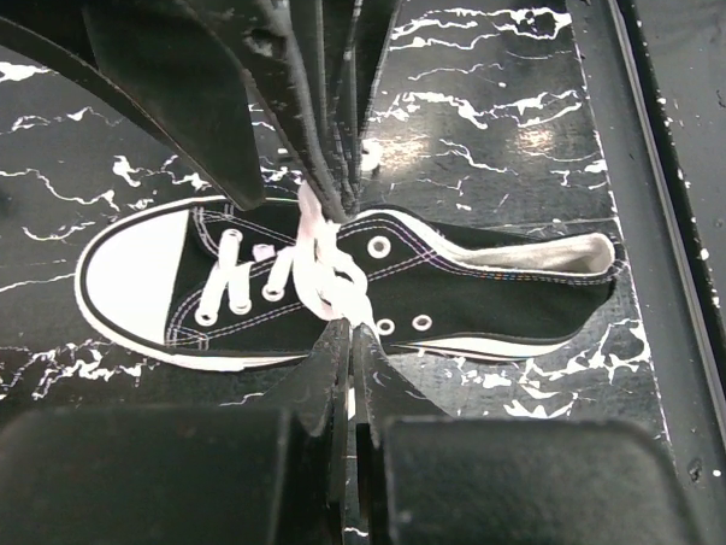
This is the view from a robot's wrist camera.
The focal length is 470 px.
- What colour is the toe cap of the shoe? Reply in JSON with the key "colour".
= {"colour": "white"}
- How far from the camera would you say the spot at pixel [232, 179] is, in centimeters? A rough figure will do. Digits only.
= 18
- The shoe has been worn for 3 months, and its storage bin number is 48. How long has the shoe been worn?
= The shoe has been worn for 3 months.
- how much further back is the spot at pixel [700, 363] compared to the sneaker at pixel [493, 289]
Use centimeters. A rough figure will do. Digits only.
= 5
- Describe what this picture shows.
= Dark gripper fingers hold the white lace of a black and white sneaker lying on a black surface with a white marble pattern.
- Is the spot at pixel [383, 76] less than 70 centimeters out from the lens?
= Yes.
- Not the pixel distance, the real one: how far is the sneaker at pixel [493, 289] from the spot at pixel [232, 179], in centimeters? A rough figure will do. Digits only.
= 12
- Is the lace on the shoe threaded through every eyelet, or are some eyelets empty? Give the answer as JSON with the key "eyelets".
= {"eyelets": "some empty"}
